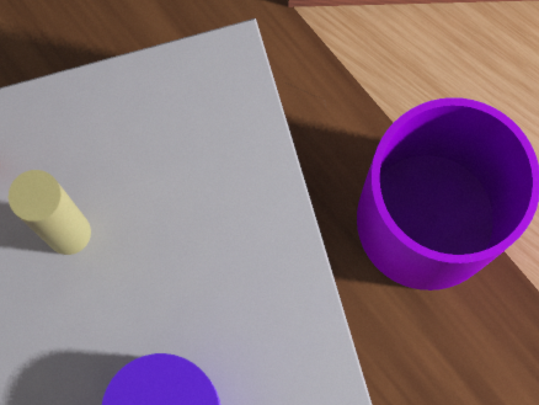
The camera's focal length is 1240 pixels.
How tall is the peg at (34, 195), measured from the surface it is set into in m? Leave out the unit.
0.044
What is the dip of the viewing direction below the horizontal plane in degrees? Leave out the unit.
79
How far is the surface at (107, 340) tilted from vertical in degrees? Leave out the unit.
90
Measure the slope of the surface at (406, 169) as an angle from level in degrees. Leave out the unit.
0
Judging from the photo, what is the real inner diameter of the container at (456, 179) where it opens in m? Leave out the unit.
0.037
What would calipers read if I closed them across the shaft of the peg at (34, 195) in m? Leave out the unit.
0.011
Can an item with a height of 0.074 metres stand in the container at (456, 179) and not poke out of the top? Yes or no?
no
